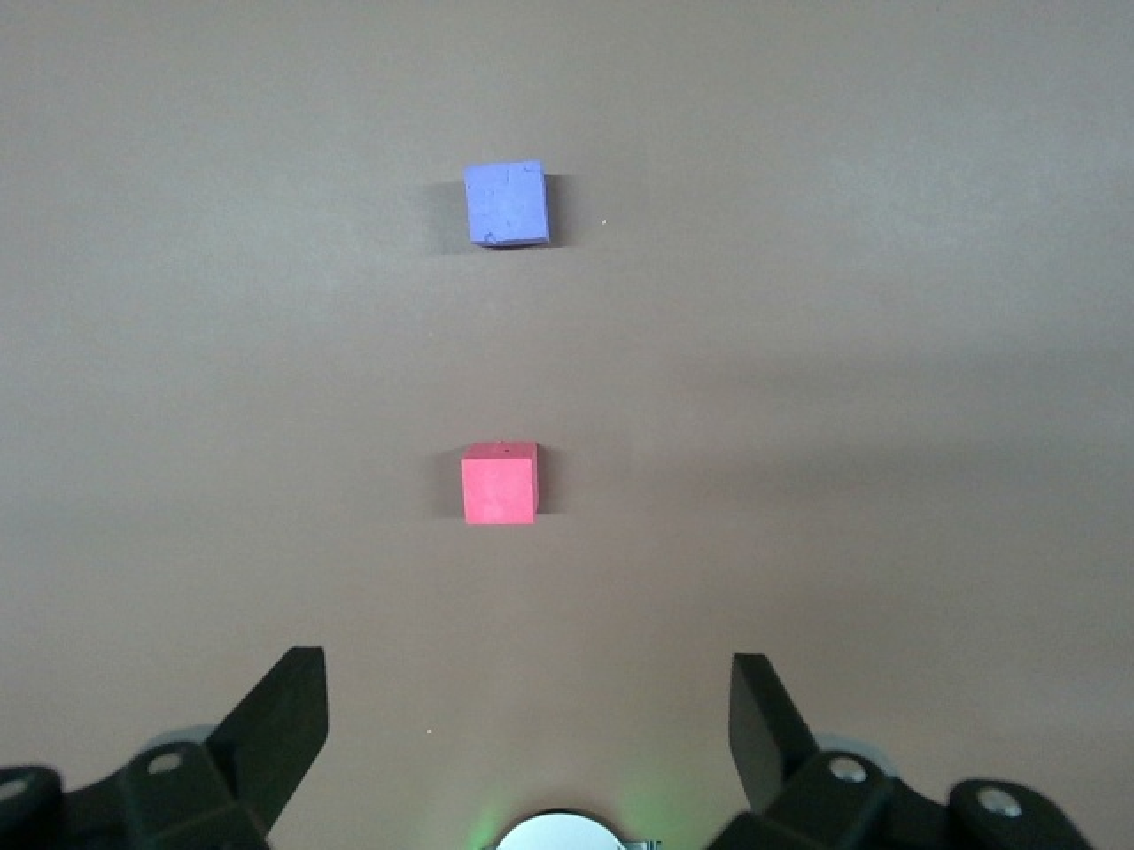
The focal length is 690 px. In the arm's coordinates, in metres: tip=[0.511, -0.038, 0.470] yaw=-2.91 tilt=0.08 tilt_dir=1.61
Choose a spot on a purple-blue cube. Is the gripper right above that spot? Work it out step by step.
Purple-blue cube: pixel (509, 202)
Going straight down, the gripper lands at: (569, 416)
Gap right in the image: about -0.042 m
Gap up in the image: about 0.179 m
Image right, in the arm's axes = (cos(yaw), sin(yaw)) = (cos(-2.91), sin(-2.91)) = (-0.973, -0.230)
Image up, in the arm's axes = (-sin(yaw), cos(yaw)) = (0.230, -0.973)
Move = gap right * image right + gap up * image up = -0.042 * (-0.973, -0.230) + 0.179 * (0.230, -0.973) = (0.082, -0.165) m
Target = tip + move = (0.511, -0.038) + (0.082, -0.165) = (0.593, -0.203) m
Distance to move = sqrt(0.082^2 + (-0.165)^2) = 0.184 m
Lined up (within 0.02 m)? 0.184 >= 0.02, so no
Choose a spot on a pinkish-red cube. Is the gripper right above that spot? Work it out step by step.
Pinkish-red cube: pixel (498, 484)
Going straight down, the gripper lands at: (569, 416)
Gap right in the image: about -0.060 m
Gap up in the image: about -0.050 m
Image right, in the arm's axes = (cos(yaw), sin(yaw)) = (cos(-2.91), sin(-2.91)) = (-0.973, -0.230)
Image up, in the arm's axes = (-sin(yaw), cos(yaw)) = (0.230, -0.973)
Move = gap right * image right + gap up * image up = -0.060 * (-0.973, -0.230) + (-0.050) * (0.230, -0.973) = (0.047, 0.062) m
Target = tip + move = (0.511, -0.038) + (0.047, 0.062) = (0.558, 0.024) m
Distance to move = sqrt(0.047^2 + 0.062^2) = 0.078 m
Lined up (within 0.02 m)? 0.078 >= 0.02, so no
